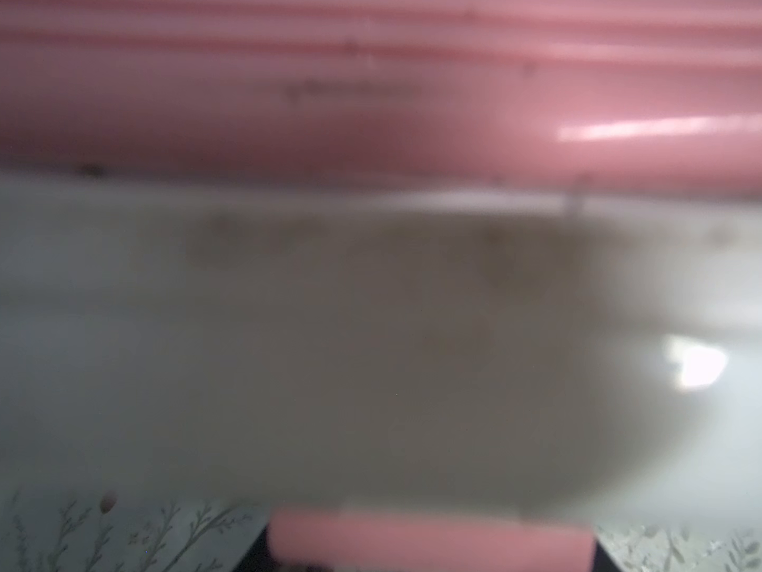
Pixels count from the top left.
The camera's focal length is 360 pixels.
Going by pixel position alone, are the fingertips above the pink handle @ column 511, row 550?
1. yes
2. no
1. yes
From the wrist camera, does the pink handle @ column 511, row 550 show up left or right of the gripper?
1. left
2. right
2. right
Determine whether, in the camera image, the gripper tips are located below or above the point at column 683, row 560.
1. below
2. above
2. above
